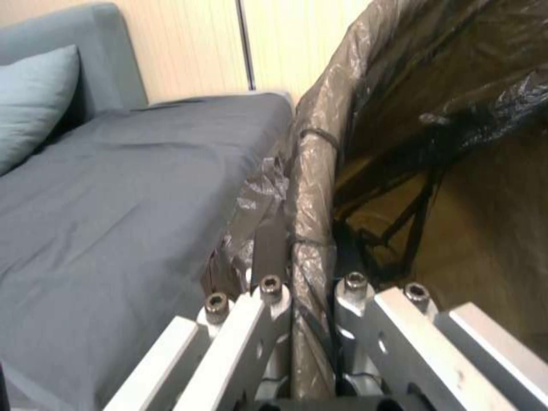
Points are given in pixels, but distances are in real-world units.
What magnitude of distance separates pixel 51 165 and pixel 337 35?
2.673 feet

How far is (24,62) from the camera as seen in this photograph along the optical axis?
89.9 centimetres

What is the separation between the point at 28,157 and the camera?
0.819 metres

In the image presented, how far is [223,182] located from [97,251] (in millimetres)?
208

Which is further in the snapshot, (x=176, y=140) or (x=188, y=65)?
(x=188, y=65)

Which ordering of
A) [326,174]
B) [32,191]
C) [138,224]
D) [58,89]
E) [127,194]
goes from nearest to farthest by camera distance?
[326,174] → [138,224] → [127,194] → [32,191] → [58,89]

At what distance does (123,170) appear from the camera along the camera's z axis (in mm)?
600

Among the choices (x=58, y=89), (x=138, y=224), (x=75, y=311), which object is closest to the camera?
(x=75, y=311)

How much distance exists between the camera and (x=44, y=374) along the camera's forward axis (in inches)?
10.84

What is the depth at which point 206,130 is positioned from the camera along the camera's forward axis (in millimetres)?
686

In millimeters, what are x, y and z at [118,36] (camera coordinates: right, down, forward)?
(-530, -447, 957)

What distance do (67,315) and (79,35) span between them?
88.8 cm

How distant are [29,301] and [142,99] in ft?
2.759

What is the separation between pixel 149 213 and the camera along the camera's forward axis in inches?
17.69

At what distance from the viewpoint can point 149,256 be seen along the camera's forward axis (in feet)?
1.220

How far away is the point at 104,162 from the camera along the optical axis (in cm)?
65.8

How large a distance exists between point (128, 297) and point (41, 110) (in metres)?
0.801

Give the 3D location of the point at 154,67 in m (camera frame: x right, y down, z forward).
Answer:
(-0.433, -0.391, 1.022)

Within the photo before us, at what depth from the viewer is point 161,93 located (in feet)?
3.487

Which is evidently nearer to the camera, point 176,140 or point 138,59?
point 176,140

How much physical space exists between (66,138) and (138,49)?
1.122 ft

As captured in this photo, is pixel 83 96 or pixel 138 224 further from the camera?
pixel 83 96

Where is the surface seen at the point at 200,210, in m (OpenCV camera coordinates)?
(-0.114, 0.002, 0.443)
